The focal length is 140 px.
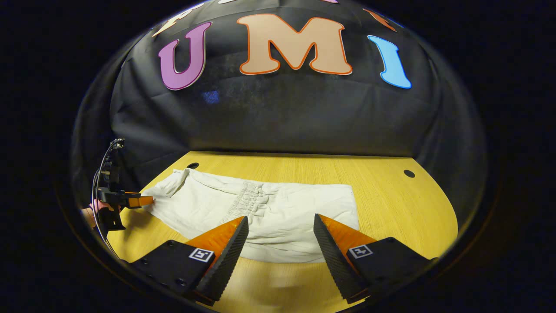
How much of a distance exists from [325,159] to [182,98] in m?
0.641

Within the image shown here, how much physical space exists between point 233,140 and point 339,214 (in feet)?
1.578

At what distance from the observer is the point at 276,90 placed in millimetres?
396

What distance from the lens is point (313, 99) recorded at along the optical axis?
405 millimetres

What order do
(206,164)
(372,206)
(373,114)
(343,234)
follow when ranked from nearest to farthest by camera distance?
(343,234), (372,206), (373,114), (206,164)

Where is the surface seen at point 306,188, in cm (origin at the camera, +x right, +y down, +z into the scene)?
(6.8, 8.1, 33.9)

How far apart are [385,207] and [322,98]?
0.419 m

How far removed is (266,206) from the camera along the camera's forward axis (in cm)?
29.6

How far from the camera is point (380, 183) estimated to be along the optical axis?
357 mm

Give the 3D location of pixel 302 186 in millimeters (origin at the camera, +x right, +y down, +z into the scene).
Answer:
(61, 77, 349)

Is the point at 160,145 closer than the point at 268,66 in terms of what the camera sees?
No

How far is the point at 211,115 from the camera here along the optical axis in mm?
466

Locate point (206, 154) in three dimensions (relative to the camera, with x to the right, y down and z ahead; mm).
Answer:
(-358, -30, 622)

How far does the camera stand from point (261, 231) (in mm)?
232

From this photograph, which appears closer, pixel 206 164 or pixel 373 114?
pixel 373 114

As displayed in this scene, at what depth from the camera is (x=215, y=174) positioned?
0.448 meters

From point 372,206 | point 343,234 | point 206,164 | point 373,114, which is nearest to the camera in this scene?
point 343,234

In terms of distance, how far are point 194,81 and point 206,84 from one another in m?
0.059

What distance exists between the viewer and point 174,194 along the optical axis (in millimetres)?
357

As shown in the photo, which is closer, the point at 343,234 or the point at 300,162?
the point at 343,234

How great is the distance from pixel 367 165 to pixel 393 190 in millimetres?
164

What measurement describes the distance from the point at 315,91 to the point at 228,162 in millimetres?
445

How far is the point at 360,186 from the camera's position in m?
0.363
